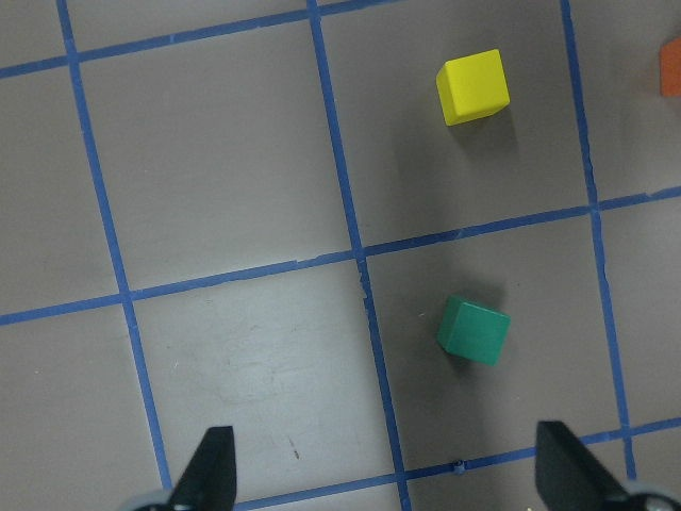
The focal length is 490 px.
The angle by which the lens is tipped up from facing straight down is 4 degrees.
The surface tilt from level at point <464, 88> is 1 degree.
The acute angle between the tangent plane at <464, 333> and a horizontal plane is 1 degree.
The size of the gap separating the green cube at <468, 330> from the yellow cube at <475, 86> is 161 mm.
